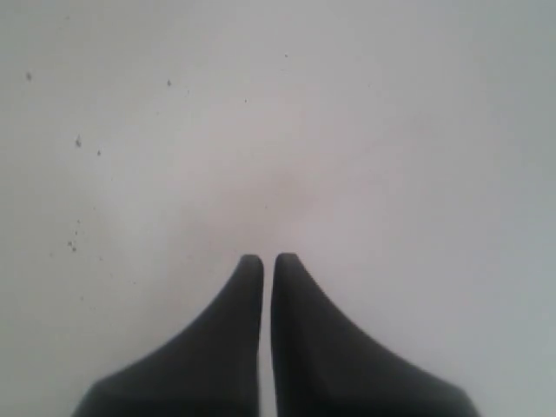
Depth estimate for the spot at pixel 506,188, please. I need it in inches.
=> roughly 23.4 inches
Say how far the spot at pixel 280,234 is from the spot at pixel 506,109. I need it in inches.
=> roughly 13.8 inches
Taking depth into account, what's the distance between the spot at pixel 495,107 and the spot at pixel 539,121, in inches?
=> roughly 2.6 inches
